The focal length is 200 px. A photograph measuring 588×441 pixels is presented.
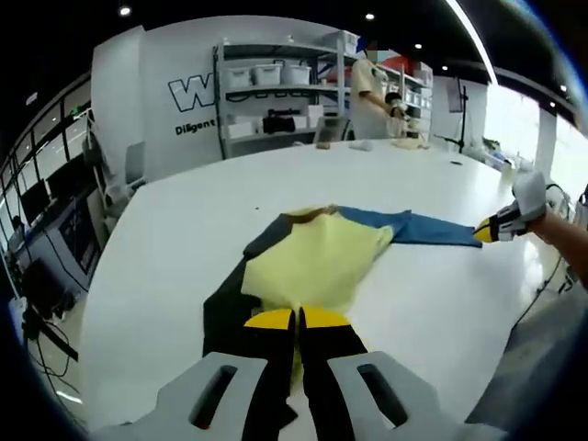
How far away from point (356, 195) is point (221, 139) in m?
2.32

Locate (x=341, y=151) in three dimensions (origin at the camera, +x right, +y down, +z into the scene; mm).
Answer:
(232, -370, 988)

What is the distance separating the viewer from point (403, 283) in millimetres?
267

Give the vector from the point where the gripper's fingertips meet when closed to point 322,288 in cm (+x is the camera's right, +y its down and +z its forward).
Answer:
(3.3, 3.7, 11.4)

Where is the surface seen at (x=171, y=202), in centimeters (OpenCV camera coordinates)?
(-42.1, -5.7, 54.6)

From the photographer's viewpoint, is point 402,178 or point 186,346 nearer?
point 186,346

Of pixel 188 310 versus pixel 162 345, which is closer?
pixel 162 345

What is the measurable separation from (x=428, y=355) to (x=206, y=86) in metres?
2.81

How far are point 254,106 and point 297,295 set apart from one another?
268.4 centimetres

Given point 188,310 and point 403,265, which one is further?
point 403,265

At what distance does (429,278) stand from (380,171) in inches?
21.02

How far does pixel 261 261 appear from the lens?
29.0 centimetres

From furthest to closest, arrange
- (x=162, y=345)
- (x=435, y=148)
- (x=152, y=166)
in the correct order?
(x=152, y=166) → (x=435, y=148) → (x=162, y=345)

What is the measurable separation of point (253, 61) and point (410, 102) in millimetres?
2951

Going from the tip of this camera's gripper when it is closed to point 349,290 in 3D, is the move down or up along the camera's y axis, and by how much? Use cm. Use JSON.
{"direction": "down", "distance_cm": 4.8}

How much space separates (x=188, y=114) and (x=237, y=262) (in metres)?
2.45

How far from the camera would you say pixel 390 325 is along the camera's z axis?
0.689 ft

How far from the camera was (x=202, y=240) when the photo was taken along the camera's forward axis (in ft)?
1.25

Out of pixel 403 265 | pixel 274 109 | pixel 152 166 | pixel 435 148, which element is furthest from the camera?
pixel 274 109

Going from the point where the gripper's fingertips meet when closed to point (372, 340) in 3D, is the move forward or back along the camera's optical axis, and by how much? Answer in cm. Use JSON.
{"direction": "forward", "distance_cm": 7.3}

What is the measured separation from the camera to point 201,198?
0.55 m

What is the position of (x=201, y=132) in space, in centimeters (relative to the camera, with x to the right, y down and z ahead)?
(-124.1, -111.8, 210.2)

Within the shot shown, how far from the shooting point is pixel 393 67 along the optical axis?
281.7cm

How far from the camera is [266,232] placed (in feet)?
1.27

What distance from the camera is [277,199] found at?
0.52 meters

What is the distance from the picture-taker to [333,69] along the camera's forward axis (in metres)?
2.42

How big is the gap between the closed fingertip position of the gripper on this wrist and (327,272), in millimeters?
147
